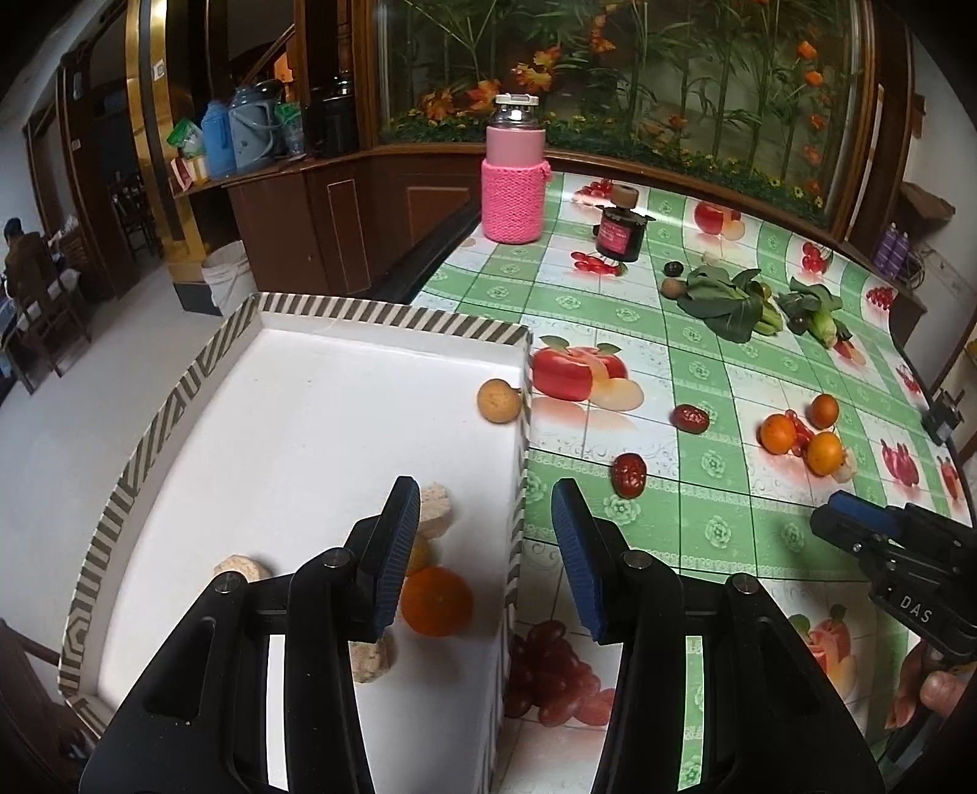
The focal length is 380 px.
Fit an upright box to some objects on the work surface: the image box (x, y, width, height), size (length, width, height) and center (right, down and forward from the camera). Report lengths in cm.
red date: [611, 453, 36, 46]; [2.4, 1.9, 1.8]; [8.2, 4.9, 20.9] cm

